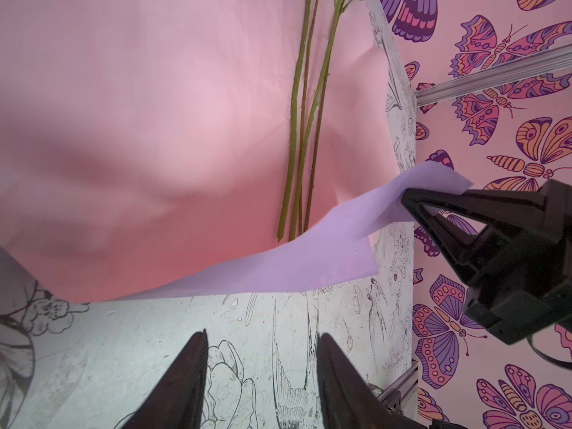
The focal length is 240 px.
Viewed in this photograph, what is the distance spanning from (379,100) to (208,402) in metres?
0.523

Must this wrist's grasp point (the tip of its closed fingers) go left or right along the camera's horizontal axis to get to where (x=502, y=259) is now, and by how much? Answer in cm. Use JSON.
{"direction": "right", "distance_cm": 15.4}

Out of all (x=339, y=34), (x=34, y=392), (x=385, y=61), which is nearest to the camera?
(x=34, y=392)

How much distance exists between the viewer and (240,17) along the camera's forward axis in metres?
0.194

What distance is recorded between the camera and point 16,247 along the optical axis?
9.2 centimetres

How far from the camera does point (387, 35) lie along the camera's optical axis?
0.556 metres

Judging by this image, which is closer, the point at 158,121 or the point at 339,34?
the point at 158,121

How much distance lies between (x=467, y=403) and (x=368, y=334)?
42.5 centimetres

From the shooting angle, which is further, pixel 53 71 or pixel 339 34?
pixel 339 34

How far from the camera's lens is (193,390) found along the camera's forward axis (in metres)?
0.076

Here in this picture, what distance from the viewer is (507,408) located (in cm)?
58.9

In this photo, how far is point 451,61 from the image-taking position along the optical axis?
0.699 m

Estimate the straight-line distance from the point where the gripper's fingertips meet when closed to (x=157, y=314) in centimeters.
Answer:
8.2

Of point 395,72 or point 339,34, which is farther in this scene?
point 395,72

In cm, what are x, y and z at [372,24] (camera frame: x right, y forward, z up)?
(16.5, 48.0, 34.5)

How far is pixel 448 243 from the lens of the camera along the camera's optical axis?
0.213 metres

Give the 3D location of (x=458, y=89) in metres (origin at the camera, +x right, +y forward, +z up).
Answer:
(0.501, 0.761, 0.345)

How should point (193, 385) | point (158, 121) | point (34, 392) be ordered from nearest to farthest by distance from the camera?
1. point (193, 385)
2. point (34, 392)
3. point (158, 121)

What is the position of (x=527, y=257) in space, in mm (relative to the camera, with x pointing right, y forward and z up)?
(150, 170, -25)

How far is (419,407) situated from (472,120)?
0.743 meters

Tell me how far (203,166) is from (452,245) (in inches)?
8.13

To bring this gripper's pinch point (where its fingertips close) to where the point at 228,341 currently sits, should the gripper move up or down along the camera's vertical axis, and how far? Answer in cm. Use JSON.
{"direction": "down", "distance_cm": 4.2}

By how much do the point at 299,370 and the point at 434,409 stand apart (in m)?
0.614

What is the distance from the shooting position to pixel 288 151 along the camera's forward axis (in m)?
0.247

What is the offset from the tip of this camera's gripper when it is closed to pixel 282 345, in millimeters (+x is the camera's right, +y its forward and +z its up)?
(6, 141, -69)

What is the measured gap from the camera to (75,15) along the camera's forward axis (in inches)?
4.22

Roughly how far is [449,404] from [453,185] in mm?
688
